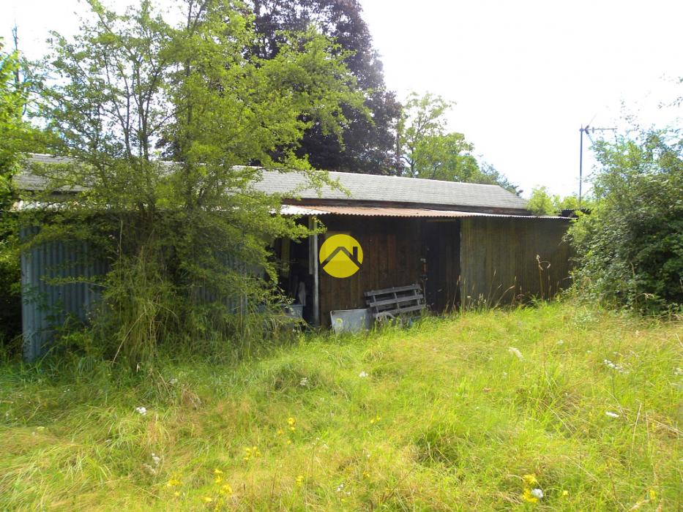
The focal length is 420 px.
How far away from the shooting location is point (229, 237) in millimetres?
5164

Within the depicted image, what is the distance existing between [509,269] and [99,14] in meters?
8.35

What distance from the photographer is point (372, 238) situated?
8.30m

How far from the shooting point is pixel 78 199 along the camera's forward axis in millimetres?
4844

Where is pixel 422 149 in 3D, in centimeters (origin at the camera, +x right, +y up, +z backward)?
(541, 715, -2828)

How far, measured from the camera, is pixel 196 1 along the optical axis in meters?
4.96

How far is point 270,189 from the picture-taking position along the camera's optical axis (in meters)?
9.50

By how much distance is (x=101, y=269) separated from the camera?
5.90m

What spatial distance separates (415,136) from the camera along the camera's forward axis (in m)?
29.2

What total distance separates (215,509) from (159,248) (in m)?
3.22

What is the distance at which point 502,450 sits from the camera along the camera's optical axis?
300 centimetres

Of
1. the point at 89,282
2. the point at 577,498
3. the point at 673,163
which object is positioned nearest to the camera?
the point at 577,498

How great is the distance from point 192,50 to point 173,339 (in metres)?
3.31

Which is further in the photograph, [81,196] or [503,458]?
[81,196]

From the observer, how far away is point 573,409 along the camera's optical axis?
3621 millimetres

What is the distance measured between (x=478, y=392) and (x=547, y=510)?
5.09 ft

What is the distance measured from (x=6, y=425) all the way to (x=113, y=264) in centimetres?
185

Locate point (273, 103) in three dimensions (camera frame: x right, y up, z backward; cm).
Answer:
(-83, 186, -513)

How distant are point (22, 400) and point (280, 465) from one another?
2.80 metres

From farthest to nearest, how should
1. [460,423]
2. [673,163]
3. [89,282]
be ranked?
[673,163] > [89,282] > [460,423]

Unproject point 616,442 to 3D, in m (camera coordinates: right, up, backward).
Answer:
(2.02, -1.37, -3.08)

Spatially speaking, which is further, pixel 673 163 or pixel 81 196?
pixel 673 163

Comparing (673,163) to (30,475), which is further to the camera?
(673,163)
